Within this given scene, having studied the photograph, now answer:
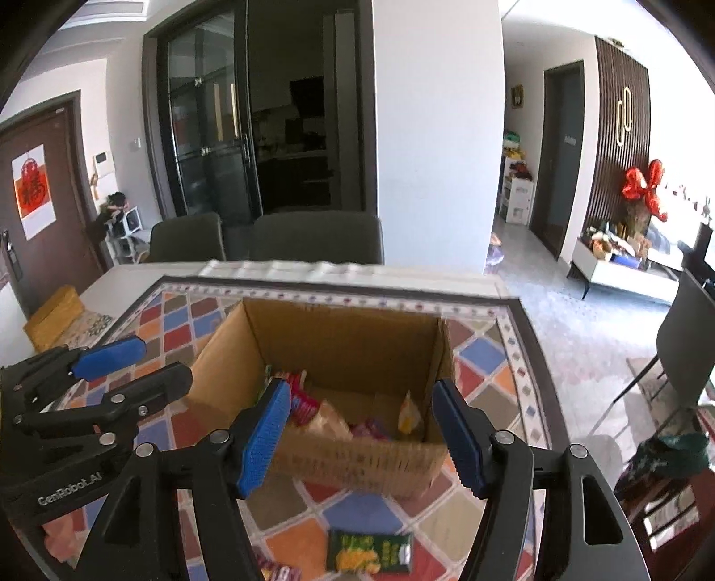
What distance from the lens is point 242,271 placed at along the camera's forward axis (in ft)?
2.207

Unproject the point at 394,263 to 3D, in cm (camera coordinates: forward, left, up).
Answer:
(148.0, -17.8, 24.1)

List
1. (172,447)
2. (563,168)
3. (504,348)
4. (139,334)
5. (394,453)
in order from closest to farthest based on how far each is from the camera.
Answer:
(394,453)
(172,447)
(504,348)
(139,334)
(563,168)

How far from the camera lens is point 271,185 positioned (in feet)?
10.353

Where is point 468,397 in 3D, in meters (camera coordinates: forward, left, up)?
(0.355, -0.152, -0.126)

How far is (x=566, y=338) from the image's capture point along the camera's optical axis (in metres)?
1.402

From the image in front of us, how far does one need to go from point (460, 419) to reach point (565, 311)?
2112mm

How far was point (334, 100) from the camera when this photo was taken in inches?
47.09

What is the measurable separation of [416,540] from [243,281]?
0.624m

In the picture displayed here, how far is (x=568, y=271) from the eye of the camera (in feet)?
6.521

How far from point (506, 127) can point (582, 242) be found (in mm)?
2647

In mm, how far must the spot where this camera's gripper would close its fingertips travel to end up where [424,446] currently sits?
72

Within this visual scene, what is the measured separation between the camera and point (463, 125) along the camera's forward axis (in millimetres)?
982

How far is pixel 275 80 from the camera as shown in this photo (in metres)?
2.449

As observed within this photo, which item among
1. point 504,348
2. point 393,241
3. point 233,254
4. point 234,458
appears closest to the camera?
point 234,458

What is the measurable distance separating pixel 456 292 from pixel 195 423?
1.794ft

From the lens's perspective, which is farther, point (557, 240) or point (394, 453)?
point (557, 240)

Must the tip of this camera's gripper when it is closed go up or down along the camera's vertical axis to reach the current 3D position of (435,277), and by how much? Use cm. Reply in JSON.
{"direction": "up", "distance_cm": 10.6}

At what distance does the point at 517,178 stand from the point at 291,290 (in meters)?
3.257

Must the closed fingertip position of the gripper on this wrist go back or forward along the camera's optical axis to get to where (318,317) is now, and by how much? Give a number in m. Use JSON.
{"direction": "forward", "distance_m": 0.166}

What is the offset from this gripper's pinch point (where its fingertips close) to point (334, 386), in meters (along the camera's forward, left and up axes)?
(0.233, 0.037, -0.071)

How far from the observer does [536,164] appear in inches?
97.34

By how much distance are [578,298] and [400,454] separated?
2.341 m

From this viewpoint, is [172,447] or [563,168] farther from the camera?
[563,168]

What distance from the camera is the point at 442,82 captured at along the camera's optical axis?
2.865ft

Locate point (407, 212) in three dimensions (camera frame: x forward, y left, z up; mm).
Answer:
(1296, -226, 469)
